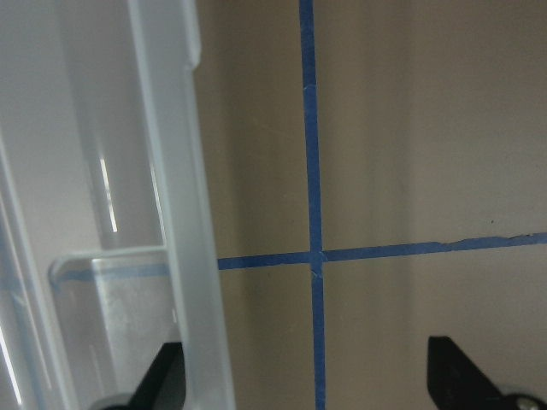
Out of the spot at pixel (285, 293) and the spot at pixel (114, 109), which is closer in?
It looks like the spot at pixel (114, 109) is nearer.
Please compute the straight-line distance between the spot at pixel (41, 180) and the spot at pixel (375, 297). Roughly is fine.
Estimated: 29 cm.
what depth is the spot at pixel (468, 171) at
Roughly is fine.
32 cm, roughly.
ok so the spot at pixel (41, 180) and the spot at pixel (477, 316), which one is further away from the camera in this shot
The farther one is the spot at pixel (477, 316).
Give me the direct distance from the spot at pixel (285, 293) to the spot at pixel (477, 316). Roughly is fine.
I'd say 18 cm.
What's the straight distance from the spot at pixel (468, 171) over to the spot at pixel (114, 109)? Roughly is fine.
Around 28 cm, point to point.
